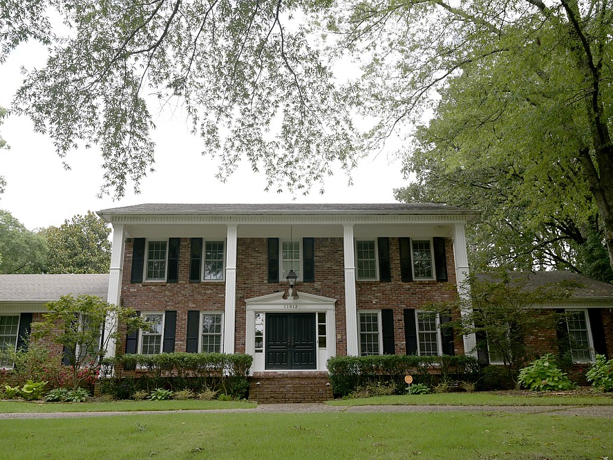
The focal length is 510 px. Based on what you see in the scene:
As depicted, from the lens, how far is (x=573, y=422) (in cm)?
793

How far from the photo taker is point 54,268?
31394 millimetres

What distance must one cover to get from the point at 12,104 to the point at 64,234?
92.0 ft

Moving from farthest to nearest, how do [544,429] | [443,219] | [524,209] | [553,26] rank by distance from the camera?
[524,209] → [443,219] → [553,26] → [544,429]

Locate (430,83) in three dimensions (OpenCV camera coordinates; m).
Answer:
(3.36, -3.96, 13.76)

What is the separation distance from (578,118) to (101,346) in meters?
14.6

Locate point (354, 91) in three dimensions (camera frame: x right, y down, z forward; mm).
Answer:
(830, -2374, 8731)

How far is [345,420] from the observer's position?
8597mm

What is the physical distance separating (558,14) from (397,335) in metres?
11.0

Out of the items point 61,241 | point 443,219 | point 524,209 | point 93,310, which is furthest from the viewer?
point 61,241

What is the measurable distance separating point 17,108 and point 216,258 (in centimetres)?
1177

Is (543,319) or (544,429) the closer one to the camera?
(544,429)

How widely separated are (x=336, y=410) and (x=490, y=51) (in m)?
9.35

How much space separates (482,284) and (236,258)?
8366mm

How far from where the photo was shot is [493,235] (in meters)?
24.0

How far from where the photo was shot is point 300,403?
13726mm

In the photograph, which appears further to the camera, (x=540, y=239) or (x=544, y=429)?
(x=540, y=239)

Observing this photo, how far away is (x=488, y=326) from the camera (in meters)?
14.6

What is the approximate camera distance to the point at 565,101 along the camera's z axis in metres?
10.6

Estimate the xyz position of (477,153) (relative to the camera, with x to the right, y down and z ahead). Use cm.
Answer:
(512, -230, 1526)

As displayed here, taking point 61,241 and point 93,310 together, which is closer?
point 93,310

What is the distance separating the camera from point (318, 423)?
27.2 feet

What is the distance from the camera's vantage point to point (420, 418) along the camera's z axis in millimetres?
8627
